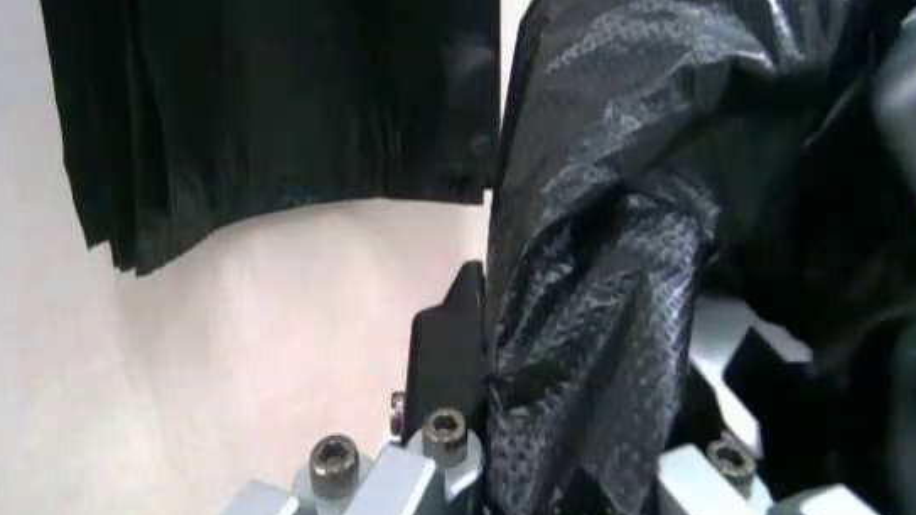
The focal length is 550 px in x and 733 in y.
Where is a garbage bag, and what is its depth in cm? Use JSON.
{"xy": [267, 49], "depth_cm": 36.0}
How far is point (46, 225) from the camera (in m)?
0.322
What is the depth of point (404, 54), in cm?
38.2
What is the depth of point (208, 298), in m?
0.381
